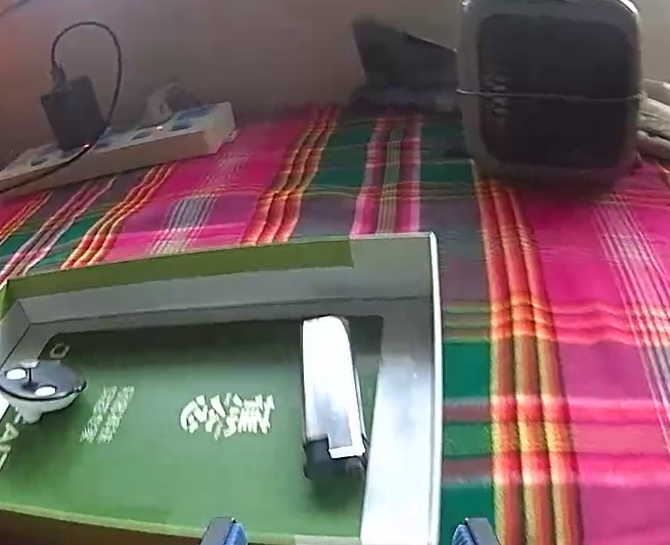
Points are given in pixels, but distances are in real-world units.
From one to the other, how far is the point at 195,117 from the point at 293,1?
14.7 cm

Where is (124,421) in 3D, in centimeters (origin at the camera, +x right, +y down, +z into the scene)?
(-9.3, 6.2, 22.8)

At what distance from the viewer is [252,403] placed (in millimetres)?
226

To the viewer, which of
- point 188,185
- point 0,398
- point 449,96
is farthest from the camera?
point 449,96

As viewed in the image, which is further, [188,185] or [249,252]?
[188,185]

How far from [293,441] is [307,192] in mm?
207

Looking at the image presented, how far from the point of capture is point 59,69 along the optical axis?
49.3 cm

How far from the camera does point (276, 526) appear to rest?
0.582 ft

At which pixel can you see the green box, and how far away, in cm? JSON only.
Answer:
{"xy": [403, 419], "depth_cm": 20.8}

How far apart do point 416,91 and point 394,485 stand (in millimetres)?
400

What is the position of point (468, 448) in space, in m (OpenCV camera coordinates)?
(0.049, 0.063, 0.194)

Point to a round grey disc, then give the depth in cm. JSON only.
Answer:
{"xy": [41, 389], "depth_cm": 22.9}

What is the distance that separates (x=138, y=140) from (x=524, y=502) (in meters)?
0.445

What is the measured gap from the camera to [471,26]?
0.321m

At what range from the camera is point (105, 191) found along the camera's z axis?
1.527 ft

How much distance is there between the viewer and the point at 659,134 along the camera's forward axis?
15.06 inches

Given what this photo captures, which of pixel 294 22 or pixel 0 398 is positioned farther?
pixel 294 22

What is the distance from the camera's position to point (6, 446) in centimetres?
22.6

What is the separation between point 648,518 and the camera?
0.513 ft

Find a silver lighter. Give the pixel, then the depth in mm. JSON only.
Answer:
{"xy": [331, 394], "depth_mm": 209}
